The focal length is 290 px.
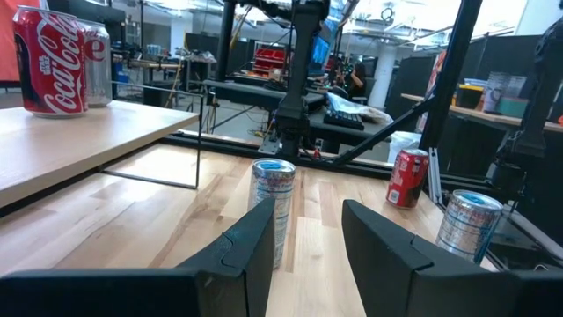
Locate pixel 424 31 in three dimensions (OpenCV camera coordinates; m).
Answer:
(2.049, -1.897, 4.120)

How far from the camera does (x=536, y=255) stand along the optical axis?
504 mm

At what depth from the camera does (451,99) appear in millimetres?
695

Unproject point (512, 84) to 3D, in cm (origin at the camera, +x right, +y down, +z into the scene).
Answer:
(171.6, -57.4, 211.6)

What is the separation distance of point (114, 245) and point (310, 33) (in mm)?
591

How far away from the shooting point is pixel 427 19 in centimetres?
405.1

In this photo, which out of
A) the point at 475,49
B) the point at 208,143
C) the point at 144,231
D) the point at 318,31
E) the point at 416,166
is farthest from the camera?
the point at 475,49

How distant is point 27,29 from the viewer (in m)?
0.313

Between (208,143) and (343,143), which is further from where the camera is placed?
(343,143)

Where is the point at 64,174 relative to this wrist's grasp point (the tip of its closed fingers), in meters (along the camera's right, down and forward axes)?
(-0.186, -0.008, 0.117)

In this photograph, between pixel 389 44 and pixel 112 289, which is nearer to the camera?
pixel 112 289

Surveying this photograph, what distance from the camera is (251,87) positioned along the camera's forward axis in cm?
115.4

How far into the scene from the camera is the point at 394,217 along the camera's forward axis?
557 millimetres

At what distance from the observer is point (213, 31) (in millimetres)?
3979

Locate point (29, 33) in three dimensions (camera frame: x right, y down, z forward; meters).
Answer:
(-0.283, -0.142, 0.314)

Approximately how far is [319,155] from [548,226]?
2.064m

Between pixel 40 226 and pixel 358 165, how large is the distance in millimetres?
687

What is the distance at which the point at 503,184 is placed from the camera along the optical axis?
76.3 cm

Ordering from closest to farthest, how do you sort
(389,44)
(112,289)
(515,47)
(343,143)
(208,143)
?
1. (112,289)
2. (208,143)
3. (343,143)
4. (515,47)
5. (389,44)

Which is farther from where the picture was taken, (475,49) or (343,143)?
(475,49)

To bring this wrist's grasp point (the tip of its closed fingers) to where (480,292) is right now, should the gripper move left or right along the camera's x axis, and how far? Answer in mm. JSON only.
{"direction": "right", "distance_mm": 19}

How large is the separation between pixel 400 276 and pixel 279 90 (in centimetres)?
115.2

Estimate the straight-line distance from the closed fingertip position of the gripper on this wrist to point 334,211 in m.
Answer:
0.451

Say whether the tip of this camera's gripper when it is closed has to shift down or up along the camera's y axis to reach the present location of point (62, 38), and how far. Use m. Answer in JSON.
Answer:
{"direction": "up", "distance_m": 0.163}

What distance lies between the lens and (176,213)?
0.459 meters

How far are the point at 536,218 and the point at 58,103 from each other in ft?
8.619

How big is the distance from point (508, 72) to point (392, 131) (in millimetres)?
2298
